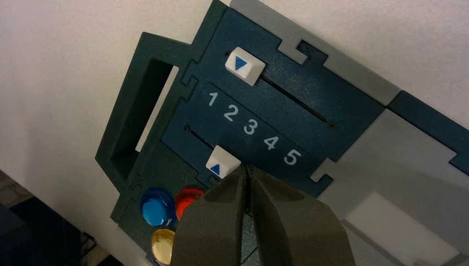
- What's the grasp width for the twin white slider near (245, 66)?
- about 2.0 centimetres
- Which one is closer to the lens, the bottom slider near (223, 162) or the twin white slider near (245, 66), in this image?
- the twin white slider
